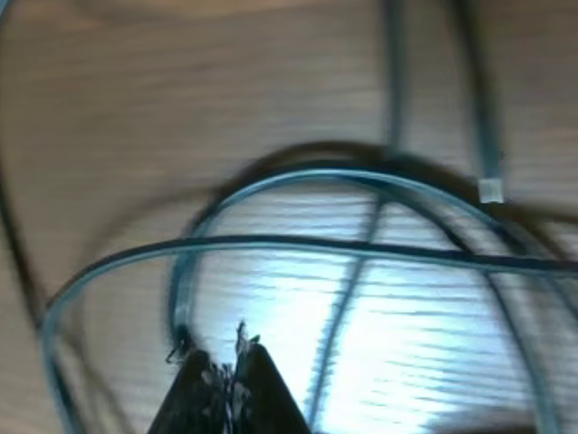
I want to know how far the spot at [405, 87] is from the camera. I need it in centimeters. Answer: Somewhere near 17.2 cm.
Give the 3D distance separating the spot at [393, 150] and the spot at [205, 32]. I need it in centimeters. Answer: About 7.2 cm apart.
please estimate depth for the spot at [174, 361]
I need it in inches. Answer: 8.5 in or so.
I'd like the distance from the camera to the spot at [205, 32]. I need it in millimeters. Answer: Its depth is about 183 mm.
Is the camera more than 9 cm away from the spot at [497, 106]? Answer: yes
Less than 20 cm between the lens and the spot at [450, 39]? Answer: yes
